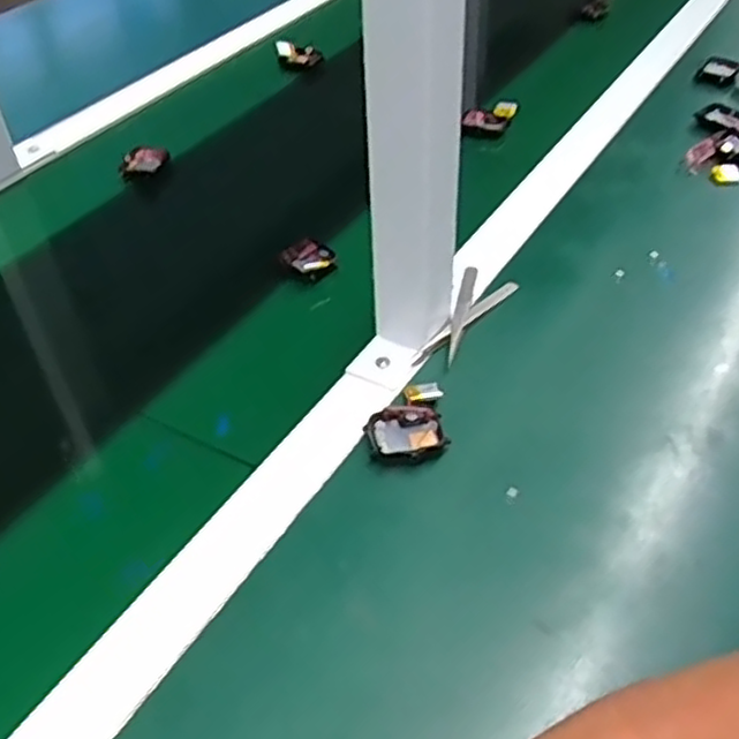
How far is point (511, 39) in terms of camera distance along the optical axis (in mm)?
1307

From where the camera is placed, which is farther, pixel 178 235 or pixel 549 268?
pixel 178 235

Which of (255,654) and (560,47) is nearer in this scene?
(255,654)

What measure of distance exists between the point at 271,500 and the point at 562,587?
16.8 centimetres

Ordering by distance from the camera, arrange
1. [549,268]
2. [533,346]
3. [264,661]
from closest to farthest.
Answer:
[264,661], [533,346], [549,268]

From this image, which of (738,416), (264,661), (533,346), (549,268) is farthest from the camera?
(549,268)

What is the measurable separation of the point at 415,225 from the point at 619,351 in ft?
0.580

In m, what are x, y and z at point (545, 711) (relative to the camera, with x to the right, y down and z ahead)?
(0.082, 0.159, 0.369)

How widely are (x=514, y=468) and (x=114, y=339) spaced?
52.2 cm

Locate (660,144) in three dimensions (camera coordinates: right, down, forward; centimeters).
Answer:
(26.2, -20.3, 72.9)

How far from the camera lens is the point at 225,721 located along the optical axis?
1.235ft

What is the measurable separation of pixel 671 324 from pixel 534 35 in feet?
3.007

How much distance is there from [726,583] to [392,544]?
178mm

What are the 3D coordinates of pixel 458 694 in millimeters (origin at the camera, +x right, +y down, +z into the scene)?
(42, 154, 378)

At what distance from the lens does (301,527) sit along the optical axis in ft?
1.477

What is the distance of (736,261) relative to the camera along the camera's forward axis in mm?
601

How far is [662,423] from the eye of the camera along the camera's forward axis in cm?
49.7

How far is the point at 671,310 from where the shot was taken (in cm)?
57.4

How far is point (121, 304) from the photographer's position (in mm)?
823

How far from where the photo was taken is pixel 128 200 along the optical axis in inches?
29.11

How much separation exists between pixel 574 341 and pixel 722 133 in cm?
30.8

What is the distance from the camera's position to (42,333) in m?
0.839

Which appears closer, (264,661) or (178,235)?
(264,661)
